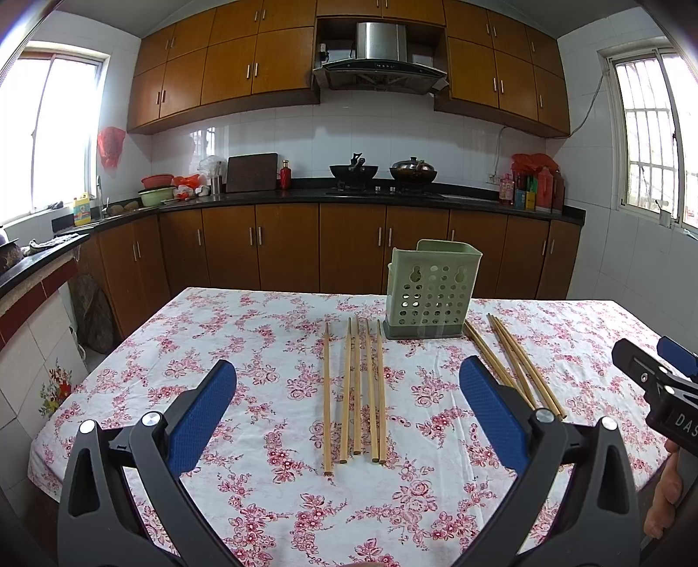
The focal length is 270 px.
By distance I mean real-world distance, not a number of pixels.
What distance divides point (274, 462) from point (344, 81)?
2047 mm

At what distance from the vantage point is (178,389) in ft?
0.88

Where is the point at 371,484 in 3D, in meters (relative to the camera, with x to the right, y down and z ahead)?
(0.020, 0.173, 0.184)

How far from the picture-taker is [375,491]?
0.581ft

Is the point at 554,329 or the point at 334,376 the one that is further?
the point at 554,329

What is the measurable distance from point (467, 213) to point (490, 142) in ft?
3.04

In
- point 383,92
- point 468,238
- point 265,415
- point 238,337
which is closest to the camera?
point 265,415

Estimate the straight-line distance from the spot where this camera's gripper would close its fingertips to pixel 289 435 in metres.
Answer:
0.17

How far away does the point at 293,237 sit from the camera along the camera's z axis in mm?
1532

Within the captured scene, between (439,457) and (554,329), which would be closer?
(439,457)

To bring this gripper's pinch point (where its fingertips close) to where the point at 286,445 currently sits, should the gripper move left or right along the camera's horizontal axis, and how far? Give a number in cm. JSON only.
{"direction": "left", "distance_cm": 5.9}

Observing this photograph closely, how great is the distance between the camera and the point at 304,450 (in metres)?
0.22

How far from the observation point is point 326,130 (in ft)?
5.91

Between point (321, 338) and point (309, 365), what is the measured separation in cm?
6.8

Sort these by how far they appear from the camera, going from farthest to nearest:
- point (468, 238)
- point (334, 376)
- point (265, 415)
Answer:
point (468, 238), point (334, 376), point (265, 415)

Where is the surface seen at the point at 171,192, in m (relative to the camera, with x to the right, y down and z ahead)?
(-1.447, -0.746, 1.763)

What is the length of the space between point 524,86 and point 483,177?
2.913 feet

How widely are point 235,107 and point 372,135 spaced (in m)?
1.08

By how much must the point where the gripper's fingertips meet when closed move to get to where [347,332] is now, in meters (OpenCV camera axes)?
(-0.001, 0.042, 0.284)

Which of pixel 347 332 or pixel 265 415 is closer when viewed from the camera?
pixel 265 415

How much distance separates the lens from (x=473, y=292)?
1644mm

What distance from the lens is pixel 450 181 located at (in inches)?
75.30

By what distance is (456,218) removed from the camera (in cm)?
147.1

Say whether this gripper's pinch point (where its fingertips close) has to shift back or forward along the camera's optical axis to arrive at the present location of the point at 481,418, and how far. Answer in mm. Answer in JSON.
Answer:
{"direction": "back", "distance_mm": 46}

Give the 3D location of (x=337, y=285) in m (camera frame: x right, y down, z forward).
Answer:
(-0.066, 0.010, 1.643)

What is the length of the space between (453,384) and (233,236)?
1.54 metres

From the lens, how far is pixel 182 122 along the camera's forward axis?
1652mm
